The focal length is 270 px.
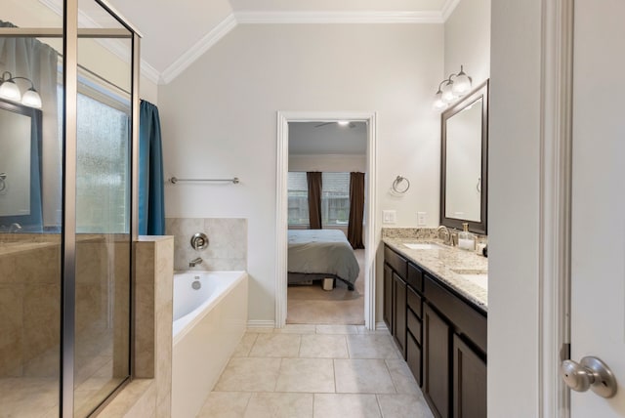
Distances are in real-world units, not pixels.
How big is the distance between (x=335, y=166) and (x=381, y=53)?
169 inches

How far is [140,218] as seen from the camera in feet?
7.55

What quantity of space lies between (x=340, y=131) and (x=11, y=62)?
15.9 feet

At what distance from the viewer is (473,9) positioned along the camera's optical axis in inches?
83.7

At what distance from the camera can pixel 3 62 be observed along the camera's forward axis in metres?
1.00

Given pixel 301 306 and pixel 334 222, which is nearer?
pixel 301 306

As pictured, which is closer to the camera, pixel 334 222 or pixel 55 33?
pixel 55 33

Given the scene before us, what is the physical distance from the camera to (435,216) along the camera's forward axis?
2.64 m

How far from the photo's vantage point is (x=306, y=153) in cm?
681

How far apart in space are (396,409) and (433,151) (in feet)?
6.96

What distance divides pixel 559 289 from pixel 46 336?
154 centimetres

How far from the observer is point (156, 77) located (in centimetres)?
256

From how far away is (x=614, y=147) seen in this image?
1.51 feet

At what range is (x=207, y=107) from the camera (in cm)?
262

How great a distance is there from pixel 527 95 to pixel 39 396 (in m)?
1.71

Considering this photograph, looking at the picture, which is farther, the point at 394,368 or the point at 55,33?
the point at 394,368

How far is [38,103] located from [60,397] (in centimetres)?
102

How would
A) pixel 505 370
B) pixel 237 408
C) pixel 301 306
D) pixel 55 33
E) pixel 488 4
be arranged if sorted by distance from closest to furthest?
pixel 505 370
pixel 55 33
pixel 237 408
pixel 488 4
pixel 301 306

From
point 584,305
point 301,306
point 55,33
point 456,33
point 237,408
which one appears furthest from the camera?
point 301,306

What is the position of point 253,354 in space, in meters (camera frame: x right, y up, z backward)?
(-0.48, -1.18, -2.21)

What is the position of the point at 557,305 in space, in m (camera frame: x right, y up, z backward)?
(0.49, -0.19, -0.55)

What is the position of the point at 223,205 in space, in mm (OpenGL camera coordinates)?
(-869, 33, -2643)

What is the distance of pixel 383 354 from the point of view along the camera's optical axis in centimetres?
219
